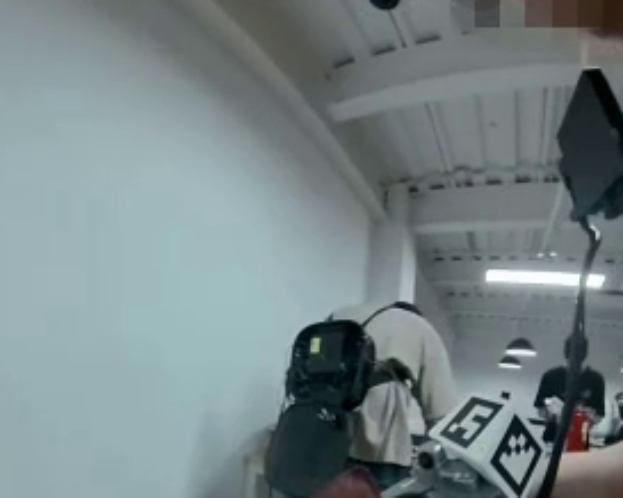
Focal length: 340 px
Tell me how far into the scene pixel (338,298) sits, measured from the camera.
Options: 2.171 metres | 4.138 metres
2.171 metres
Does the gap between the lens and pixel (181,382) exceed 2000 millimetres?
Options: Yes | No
No
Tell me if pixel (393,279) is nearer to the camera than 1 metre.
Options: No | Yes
No
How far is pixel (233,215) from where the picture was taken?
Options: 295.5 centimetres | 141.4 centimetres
141.4 centimetres
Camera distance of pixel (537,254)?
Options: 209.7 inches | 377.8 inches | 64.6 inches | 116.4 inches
116.4 inches
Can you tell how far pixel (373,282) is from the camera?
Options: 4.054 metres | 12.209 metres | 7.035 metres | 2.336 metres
2.336 metres
